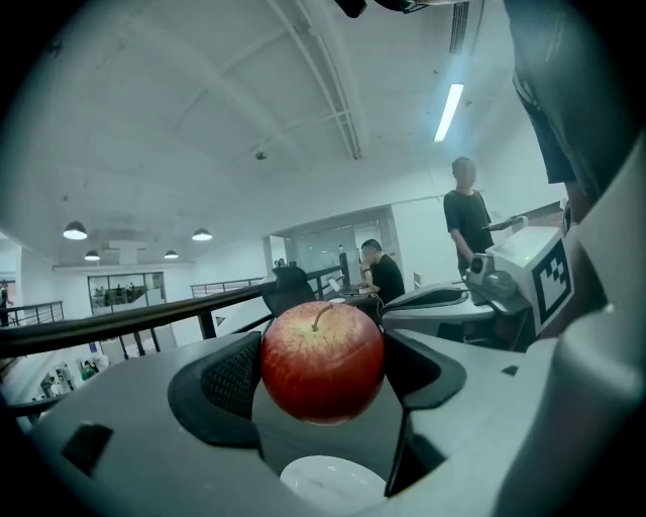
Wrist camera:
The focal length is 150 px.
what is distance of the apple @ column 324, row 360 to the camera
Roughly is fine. ~8 cm
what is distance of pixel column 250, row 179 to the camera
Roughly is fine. ~335 cm
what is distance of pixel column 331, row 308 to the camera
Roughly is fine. ~11 cm
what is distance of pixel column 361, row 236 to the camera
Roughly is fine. ~483 cm
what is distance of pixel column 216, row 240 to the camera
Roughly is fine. ~425 cm
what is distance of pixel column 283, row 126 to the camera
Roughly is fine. ~214 cm
